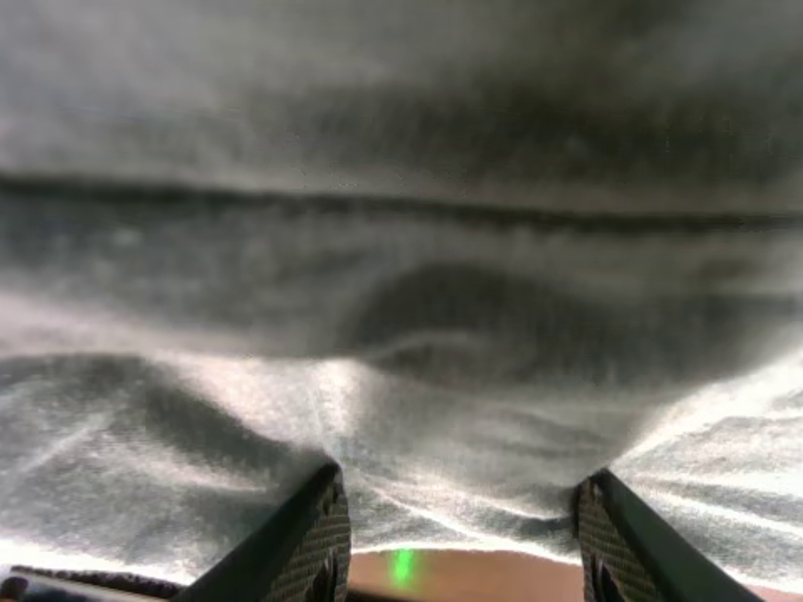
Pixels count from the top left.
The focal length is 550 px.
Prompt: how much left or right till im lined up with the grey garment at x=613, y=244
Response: 0.7 inches right

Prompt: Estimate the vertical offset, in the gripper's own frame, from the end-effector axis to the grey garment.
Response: 2.0 inches up

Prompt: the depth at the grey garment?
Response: around 2.5 inches

